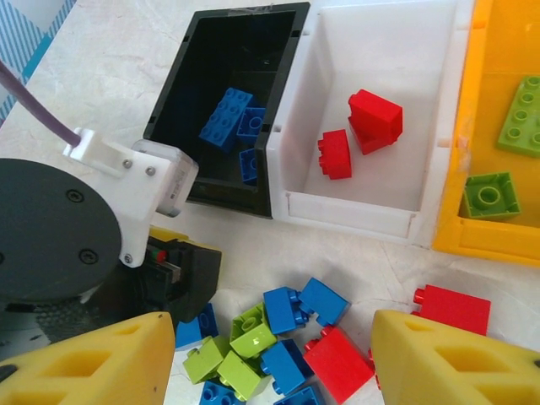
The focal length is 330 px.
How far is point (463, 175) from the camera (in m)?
0.195
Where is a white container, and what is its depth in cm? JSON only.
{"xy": [350, 212], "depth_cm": 24.4}
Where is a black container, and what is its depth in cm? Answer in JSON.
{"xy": [245, 72], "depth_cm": 37.8}
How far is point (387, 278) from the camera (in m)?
0.260
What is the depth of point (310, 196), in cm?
25.5
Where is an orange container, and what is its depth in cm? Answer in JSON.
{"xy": [489, 245], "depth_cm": 21.1}
